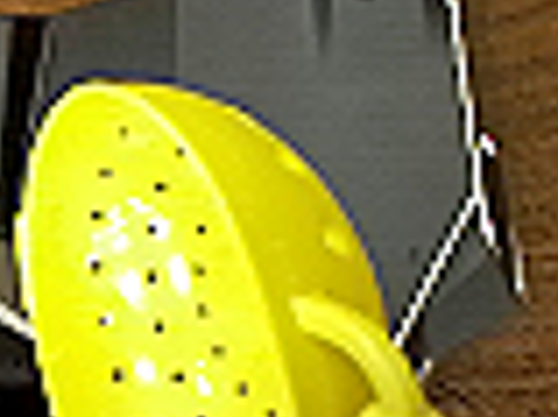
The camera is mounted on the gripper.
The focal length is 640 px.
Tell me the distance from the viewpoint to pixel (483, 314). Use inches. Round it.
20 inches

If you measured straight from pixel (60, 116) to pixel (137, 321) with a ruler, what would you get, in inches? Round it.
3 inches

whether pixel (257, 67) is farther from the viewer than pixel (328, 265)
yep

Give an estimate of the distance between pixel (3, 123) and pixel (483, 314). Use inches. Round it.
18 inches

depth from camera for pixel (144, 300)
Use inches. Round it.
8 inches

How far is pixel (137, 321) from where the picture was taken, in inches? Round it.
8 inches

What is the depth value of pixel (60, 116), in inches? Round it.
8 inches

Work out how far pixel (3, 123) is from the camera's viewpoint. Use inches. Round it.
24 inches

